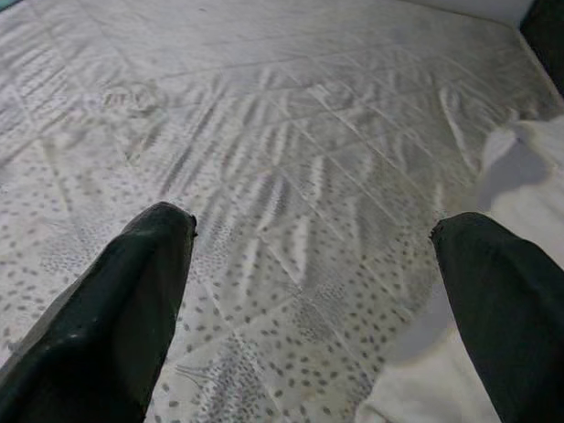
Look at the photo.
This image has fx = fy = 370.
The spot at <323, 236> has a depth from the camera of 52 centimeters.
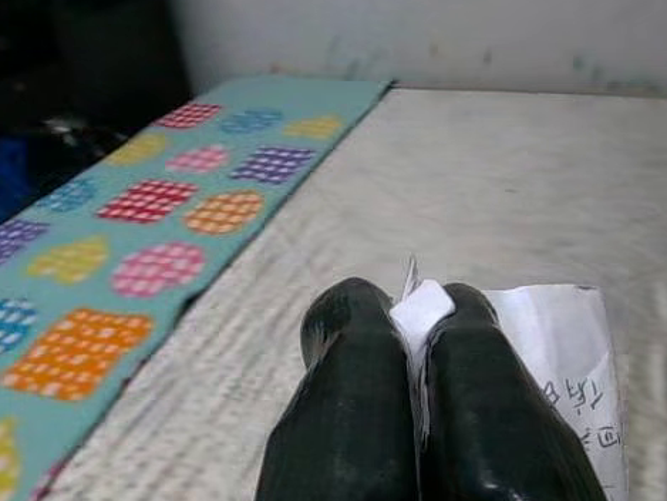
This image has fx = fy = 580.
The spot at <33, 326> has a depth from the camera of 75 centimeters.
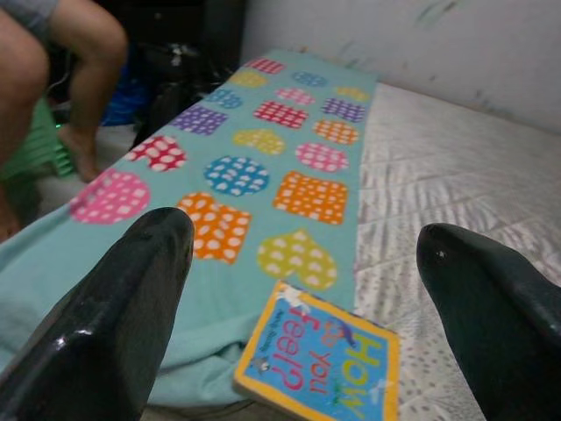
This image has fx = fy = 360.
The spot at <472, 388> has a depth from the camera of 8 centimeters.
